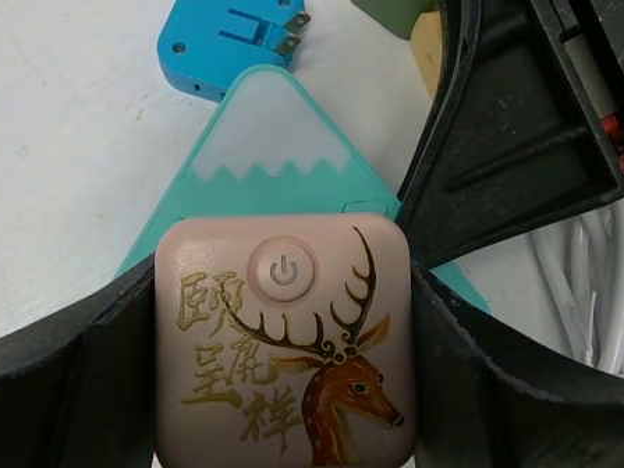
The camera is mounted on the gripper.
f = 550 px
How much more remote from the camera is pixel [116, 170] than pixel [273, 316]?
Approx. 11.9 centimeters

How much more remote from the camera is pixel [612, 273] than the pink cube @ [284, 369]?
Approx. 10.4 centimeters

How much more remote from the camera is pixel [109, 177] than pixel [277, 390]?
Approx. 12.0 centimeters

